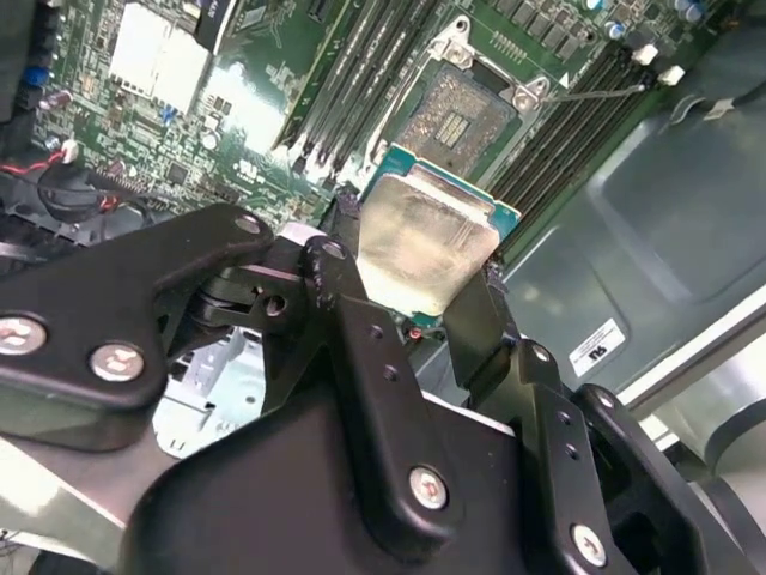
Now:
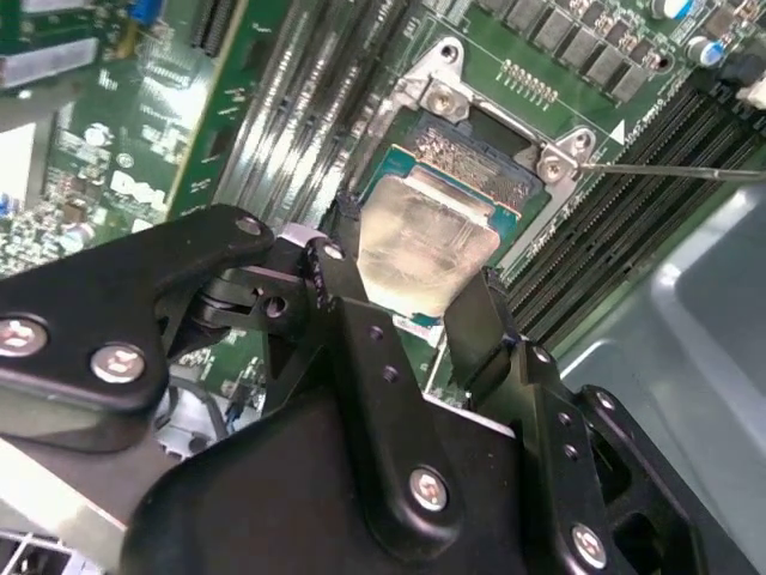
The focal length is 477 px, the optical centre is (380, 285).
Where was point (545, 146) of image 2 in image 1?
[518, 86]
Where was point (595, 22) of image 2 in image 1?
[548, 9]
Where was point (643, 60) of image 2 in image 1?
[577, 34]
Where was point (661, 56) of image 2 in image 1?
[588, 33]
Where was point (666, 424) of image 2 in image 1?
[588, 262]
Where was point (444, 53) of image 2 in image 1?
[458, 25]
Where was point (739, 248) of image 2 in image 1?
[638, 157]
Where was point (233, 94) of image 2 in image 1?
[335, 43]
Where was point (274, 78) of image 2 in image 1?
[355, 37]
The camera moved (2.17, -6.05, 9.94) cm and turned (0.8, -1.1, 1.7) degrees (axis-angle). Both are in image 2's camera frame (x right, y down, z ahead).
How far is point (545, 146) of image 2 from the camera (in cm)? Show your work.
In image 1: (518, 86)
Lens distortion: small
With the camera's turn undone = (518, 86) rotated by (-0.8, 1.1, -1.7) degrees = (521, 89)
Shift in y = 89 - 146 = -57 px
Pixels from centre = 89 - 285 = -196 px
Depth = (focal length * move down - pixels from centre * move ahead) / shift = (477 * (-6.05) - (-196) * 9.94) / (-57) = (-2885.85 - (-1948.24)) / (-57) = -937.61 / (-57) = 16.4 cm
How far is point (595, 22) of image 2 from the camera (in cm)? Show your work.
In image 1: (548, 9)
Lens distortion: small
With the camera's turn undone = (548, 9) rotated by (-0.8, 1.1, -1.7) degrees = (549, 11)
Shift in x = 549 - 595 = -46 px
Pixels from centre = 549 - 380 = 169 px
Depth = (focal length * move right - pixels from centre * move ahead) / shift = (477 * 2.17 - 169 * 9.94) / (-46) = (1035.09 - 1679.86) / (-46) = -644.77 / (-46) = 14.0 cm
